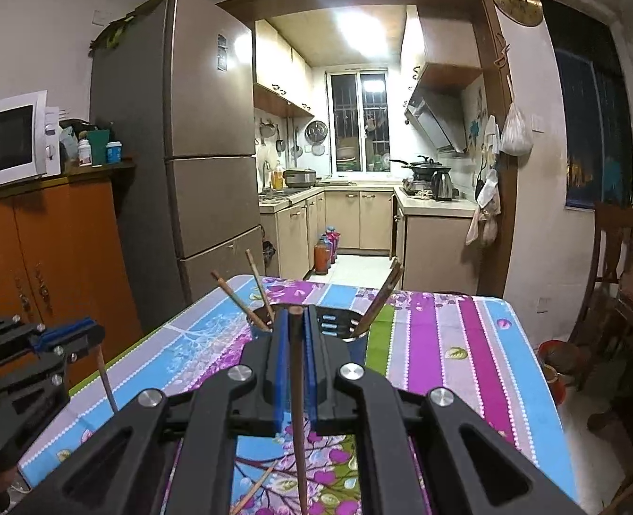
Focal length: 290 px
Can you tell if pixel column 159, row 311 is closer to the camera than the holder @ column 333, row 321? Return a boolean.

False

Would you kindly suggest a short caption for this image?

Gripper holding a stick at a dining table

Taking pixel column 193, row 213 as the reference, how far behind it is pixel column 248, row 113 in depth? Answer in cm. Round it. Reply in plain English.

Around 27 cm, I think.

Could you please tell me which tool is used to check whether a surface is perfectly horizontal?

A spirit level

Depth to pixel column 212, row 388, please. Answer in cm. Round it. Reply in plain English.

About 7 cm.

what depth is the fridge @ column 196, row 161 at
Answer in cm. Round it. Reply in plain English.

Looks like 94 cm.

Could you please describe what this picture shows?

A robotic gripper holds a thin brown stick above a table with a colourful striped and floral cloth, with a home kitchen in the background.

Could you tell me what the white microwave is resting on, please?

The microwave is on top of an orange-brown wooden cabinet.

